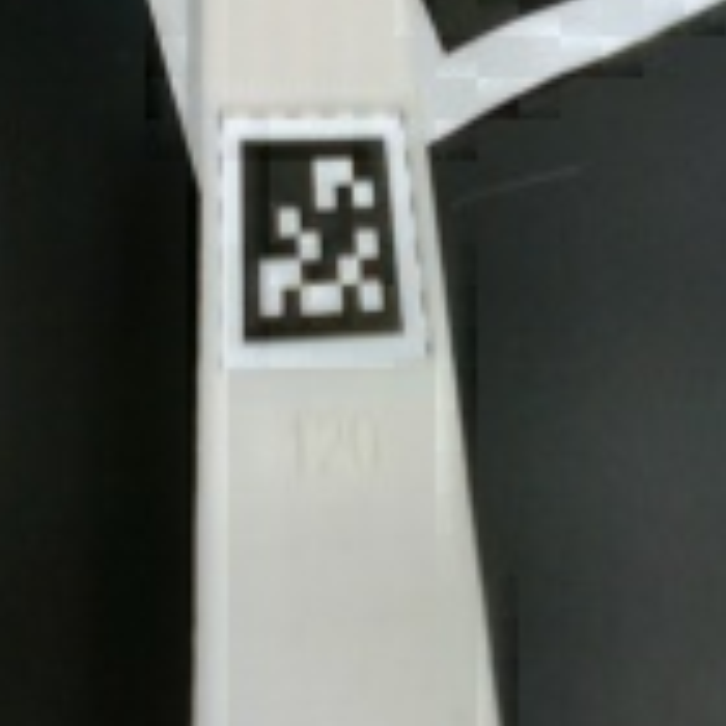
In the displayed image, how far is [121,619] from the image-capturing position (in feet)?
0.388

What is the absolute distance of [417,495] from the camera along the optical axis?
3.59 inches

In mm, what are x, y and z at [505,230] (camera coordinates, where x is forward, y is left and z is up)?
(152, -26, 14)

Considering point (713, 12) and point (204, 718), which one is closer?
point (204, 718)

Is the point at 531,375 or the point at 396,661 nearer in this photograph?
the point at 396,661

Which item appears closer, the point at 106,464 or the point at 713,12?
the point at 106,464

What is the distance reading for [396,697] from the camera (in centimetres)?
8.2

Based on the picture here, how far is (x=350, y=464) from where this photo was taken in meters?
0.092

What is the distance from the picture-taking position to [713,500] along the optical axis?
133 millimetres

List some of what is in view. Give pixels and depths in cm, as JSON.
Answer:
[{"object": "loose leg", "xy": [334, 505], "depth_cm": 9.0}]

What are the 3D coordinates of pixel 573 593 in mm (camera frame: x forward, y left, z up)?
(125, -32, -20)

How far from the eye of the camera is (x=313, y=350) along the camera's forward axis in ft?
0.321

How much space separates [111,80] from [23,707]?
7.4cm

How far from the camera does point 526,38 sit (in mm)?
171

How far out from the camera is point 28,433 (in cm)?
12.9

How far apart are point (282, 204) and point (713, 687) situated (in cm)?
7.5

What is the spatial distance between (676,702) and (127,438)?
8.7 cm
